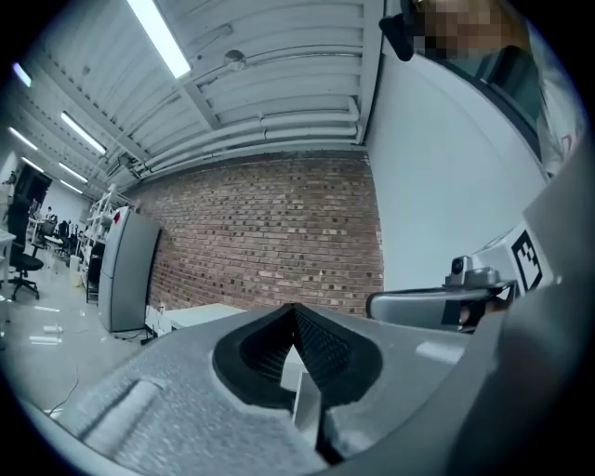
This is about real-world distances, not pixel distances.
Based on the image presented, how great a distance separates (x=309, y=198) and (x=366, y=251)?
0.729 meters

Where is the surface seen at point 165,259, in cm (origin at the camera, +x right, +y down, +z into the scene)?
(-164.5, 31.1, 142.3)

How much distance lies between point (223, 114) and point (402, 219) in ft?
7.592

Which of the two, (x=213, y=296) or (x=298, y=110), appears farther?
(x=298, y=110)

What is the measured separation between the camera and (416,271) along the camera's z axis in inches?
26.28

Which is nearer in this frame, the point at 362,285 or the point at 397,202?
the point at 397,202

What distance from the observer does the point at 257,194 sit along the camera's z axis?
1460 millimetres

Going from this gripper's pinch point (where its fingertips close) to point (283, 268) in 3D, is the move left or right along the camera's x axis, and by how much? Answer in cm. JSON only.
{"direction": "left", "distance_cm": 10.4}

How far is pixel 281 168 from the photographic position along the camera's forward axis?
1.523m

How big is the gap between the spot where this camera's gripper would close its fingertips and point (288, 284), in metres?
1.095

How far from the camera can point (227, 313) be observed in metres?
0.939

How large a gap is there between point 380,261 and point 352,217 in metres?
0.467

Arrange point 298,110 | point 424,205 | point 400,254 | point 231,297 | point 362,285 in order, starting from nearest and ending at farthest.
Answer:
point 424,205 → point 400,254 → point 362,285 → point 231,297 → point 298,110

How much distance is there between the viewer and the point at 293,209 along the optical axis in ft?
4.403

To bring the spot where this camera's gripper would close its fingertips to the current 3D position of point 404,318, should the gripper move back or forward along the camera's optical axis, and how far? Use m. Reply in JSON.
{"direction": "back", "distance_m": 0.025}

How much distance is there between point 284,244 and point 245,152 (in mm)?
1396

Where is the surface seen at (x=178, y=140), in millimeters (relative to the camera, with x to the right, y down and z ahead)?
(-1949, -1598, 1683)

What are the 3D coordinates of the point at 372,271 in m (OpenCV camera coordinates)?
(0.653, 0.304, 1.070)

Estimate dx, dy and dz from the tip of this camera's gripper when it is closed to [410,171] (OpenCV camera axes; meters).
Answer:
(0.754, -0.475, 0.610)

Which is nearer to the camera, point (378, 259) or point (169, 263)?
point (378, 259)

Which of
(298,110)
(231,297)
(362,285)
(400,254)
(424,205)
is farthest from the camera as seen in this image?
(298,110)

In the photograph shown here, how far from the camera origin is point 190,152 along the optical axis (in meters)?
1.561

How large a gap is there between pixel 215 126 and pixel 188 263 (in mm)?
1766

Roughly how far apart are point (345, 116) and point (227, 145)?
138.1 centimetres

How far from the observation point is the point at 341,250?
116.2 centimetres

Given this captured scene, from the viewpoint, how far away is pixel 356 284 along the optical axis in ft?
3.488

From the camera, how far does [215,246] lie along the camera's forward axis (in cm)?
135.6
